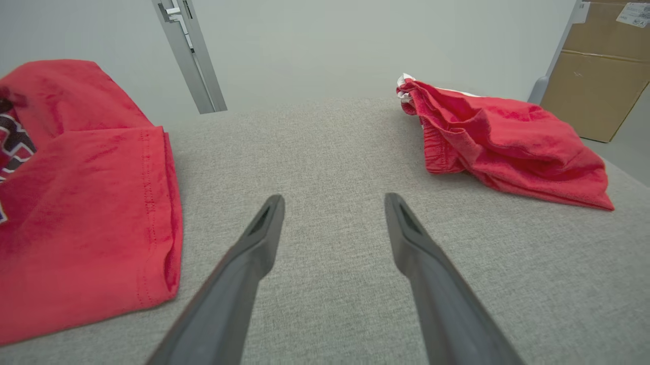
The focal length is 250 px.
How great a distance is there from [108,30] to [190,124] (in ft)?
1.381

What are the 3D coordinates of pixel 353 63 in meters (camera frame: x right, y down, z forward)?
(0.079, -0.305, 0.650)

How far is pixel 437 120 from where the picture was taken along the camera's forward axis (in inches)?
8.15

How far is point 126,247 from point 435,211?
0.232 metres

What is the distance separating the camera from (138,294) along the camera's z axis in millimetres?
148

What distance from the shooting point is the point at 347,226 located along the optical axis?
18.7cm

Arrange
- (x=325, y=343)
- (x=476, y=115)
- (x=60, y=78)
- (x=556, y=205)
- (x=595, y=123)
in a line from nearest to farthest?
(x=325, y=343)
(x=476, y=115)
(x=556, y=205)
(x=60, y=78)
(x=595, y=123)

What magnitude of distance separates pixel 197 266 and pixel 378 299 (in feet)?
0.399

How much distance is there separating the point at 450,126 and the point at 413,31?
56.5 centimetres

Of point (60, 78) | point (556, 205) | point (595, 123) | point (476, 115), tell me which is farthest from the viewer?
point (595, 123)

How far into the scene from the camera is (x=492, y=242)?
171mm

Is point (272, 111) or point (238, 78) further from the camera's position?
point (238, 78)

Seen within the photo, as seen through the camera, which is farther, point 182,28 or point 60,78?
point 182,28

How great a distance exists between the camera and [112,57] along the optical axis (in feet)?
1.838

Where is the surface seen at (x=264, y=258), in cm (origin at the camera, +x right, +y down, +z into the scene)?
(-1.9, 2.6, 8.3)

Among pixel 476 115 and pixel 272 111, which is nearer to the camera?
pixel 476 115

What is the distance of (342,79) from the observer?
673 millimetres

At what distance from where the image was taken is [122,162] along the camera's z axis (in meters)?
0.215

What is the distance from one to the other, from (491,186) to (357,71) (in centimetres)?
54.6

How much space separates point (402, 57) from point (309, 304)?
68.4 cm

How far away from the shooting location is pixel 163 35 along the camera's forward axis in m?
0.550

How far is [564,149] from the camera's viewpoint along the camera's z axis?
182 mm

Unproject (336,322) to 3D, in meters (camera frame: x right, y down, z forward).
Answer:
(0.008, 0.081, 0.141)
